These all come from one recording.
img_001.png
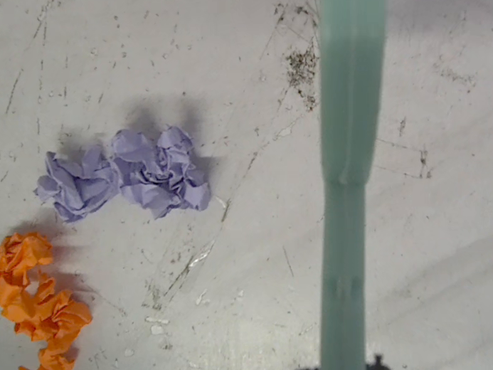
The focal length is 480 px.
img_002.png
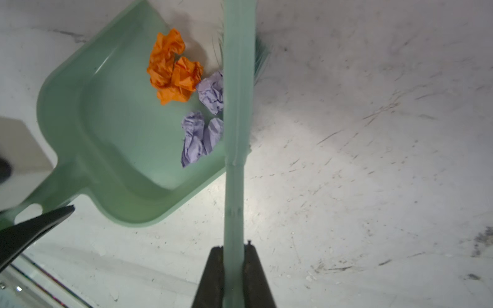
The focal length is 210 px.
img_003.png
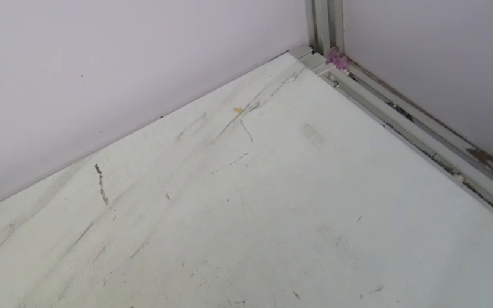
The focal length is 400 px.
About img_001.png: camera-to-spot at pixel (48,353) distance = 25.8 cm
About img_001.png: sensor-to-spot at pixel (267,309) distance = 25.2 cm
